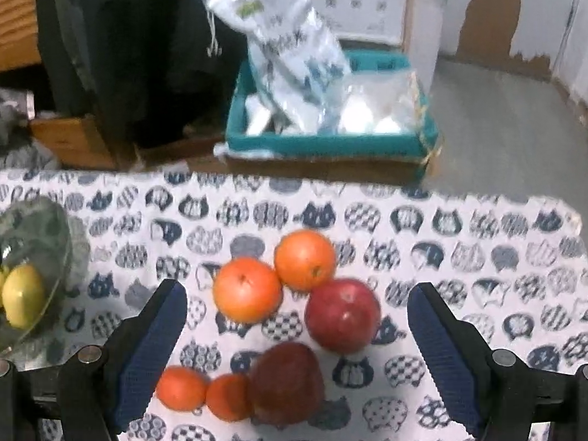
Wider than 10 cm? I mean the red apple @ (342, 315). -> no
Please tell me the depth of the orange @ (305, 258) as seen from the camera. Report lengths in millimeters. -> 318 mm
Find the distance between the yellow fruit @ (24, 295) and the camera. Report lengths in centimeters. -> 28.1 cm
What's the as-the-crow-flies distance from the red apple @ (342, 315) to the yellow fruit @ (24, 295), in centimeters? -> 34.0 cm
